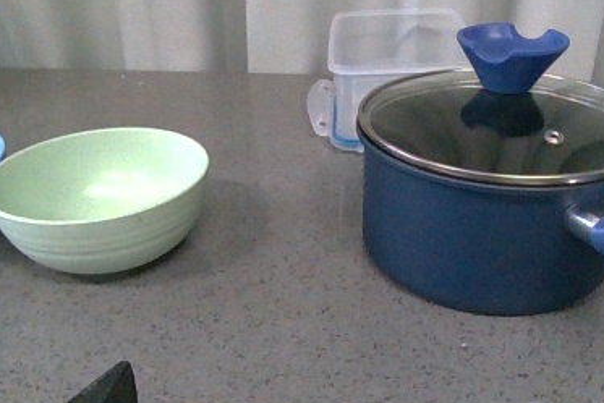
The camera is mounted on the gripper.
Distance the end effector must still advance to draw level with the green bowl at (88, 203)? 0.322 m
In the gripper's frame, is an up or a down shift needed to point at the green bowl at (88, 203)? down
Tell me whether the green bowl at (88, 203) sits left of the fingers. yes
